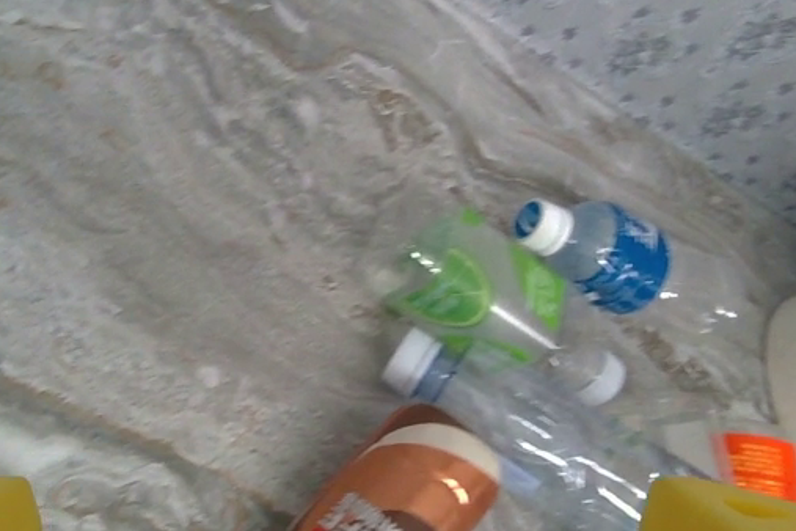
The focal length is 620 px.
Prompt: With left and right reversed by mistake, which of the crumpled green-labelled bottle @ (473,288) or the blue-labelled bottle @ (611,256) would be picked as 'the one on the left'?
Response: the blue-labelled bottle

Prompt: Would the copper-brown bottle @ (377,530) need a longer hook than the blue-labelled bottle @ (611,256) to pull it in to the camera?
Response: no

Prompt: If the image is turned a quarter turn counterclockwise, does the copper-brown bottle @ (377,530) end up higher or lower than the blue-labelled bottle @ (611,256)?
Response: lower

